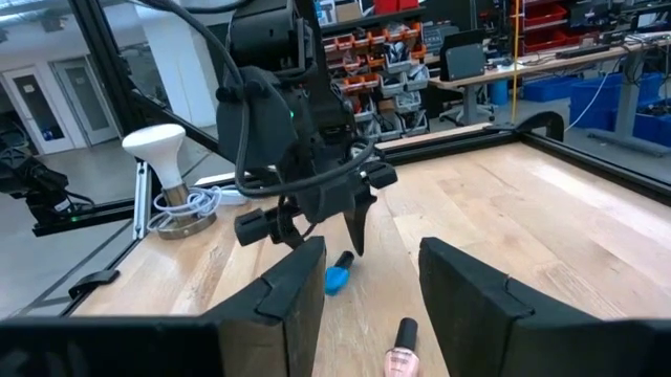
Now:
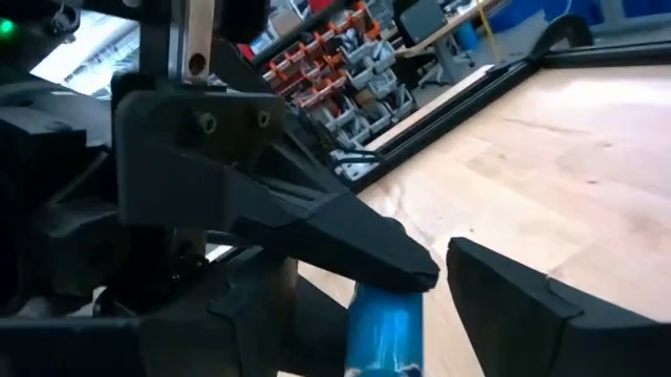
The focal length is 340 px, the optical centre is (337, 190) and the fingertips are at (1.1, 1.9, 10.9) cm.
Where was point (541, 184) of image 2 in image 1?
[474, 207]
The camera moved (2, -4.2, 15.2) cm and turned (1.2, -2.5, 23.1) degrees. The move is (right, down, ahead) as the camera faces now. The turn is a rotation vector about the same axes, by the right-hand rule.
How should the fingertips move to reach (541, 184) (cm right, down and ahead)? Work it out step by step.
In image 1: (474, 207)
Lens distortion: small
Corrected for the turn = (474, 207) rotated by (-1.2, 2.5, -23.1) degrees = (488, 155)
Disparity in x = 488 - 541 = -53 px
Pixels from centre = 488 - 337 = 151 px
Depth = (focal length * move right - pixels from centre * move ahead) / disparity = (340 * 2 - 151 * 15.2) / (-53) = (680 - 2295.2) / (-53) = -1615.2 / (-53) = 30.5 cm
Right of the camera: about 18.5 cm
Down from the camera: about -0.5 cm
Offset = (right, down, depth) - fingertips = (18.5, -0.5, 30.5) - (1.1, 1.9, 10.9) = (17.4, -2.4, 19.6) cm
Between the fingers? no
